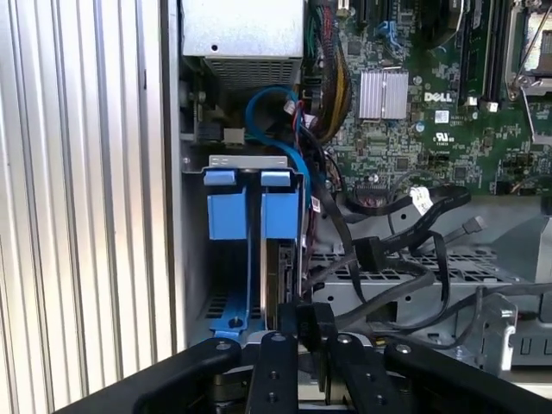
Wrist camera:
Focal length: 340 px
The point at (432,373) lies at roughly 9.3 cm from the camera.
Along the camera's viewing axis, the point at (374,159) is 32.6 cm out.
The depth of the point at (459,167) minus the depth of the point at (224,393) comes out to 22.5 cm.
The camera sees the connector seen at (368,254) at a depth of 14.6 cm.
The distance from the camera to the point at (384,300) is 25.9 cm.
The distance from the camera to the point at (69,105) exceeds that to the point at (486,376) by 24.5 cm.
